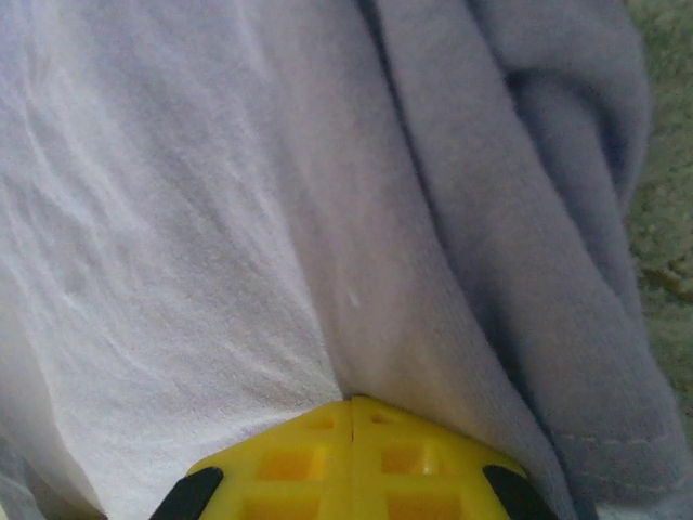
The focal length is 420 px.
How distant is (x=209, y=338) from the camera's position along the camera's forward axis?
4.37 inches

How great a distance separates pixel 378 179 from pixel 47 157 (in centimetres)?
12.1

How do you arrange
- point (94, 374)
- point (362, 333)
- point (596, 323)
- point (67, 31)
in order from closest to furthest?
point (596, 323), point (362, 333), point (67, 31), point (94, 374)

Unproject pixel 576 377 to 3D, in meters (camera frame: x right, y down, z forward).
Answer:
(0.038, 0.019, 0.069)

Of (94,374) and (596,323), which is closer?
(596,323)

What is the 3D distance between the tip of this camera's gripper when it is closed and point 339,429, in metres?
0.018

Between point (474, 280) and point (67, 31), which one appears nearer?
point (474, 280)

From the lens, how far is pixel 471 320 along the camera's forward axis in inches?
2.85

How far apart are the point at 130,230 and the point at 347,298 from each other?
0.231ft

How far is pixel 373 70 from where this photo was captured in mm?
73

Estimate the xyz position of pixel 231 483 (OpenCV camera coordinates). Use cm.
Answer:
(-1.7, 3.2, 6.0)

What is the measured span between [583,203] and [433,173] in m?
0.025

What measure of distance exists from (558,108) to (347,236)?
0.043m

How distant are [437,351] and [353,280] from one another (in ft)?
0.071

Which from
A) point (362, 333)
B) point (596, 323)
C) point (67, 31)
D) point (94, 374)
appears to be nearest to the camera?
point (596, 323)

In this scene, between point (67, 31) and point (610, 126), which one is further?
point (67, 31)

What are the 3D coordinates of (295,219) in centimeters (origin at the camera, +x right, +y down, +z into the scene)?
(-1.1, -0.9, 9.1)

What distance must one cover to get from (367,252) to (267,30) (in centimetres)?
4.6

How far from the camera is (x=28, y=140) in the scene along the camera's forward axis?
0.138 meters

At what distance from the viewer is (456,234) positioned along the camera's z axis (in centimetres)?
7.6

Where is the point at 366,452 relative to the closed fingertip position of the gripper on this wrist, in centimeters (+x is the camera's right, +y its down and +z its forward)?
(0.2, -0.4, -2.5)

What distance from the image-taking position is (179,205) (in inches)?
4.24

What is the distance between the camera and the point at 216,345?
0.111 metres

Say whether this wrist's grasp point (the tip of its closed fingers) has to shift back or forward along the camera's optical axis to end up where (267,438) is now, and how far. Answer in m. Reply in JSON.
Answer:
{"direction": "back", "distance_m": 0.020}

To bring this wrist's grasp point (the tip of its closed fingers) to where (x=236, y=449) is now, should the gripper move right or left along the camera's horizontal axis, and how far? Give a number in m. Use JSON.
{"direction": "left", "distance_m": 0.019}

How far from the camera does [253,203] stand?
9.7cm

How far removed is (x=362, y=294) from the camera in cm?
8.4
